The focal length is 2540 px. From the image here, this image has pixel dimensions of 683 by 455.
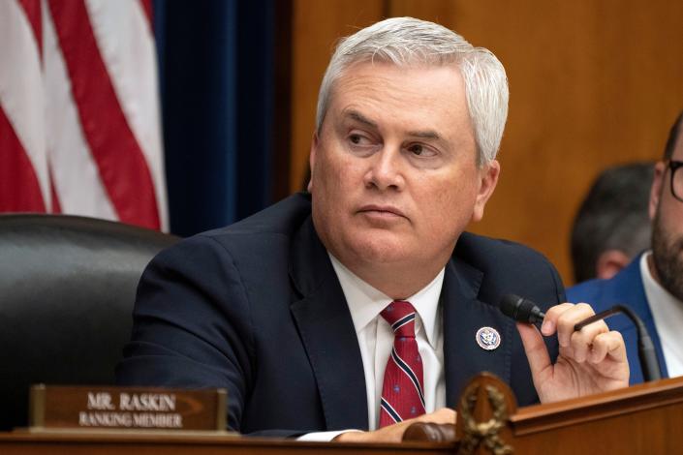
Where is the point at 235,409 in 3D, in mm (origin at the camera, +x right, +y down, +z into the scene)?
(-185, 320, 4449)

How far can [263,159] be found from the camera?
8508 millimetres

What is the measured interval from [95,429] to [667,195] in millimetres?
3751

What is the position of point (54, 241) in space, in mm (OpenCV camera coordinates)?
(-603, 30, 5344)

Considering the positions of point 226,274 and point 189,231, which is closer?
point 226,274

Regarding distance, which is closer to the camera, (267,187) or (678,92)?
(267,187)

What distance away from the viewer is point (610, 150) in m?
10.2

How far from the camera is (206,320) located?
4730 mm

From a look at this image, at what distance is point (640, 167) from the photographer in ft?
30.2

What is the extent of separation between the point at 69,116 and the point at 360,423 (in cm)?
268

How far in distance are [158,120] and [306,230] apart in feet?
7.25

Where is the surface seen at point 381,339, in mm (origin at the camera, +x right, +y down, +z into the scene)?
(80, 226, 5137)

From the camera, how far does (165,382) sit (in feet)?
14.5

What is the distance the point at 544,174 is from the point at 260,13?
2132 mm

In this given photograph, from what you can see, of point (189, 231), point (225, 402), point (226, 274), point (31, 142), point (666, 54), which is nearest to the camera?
point (225, 402)

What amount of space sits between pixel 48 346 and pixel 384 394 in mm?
711

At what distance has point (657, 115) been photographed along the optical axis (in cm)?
1037

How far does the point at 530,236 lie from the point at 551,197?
0.67ft

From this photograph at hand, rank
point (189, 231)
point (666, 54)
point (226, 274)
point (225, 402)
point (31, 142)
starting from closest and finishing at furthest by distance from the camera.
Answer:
point (225, 402)
point (226, 274)
point (31, 142)
point (189, 231)
point (666, 54)

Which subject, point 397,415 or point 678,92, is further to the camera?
point 678,92

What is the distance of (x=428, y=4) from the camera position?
31.3 feet

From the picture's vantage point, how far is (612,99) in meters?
10.2

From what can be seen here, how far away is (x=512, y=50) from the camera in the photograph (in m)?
9.94
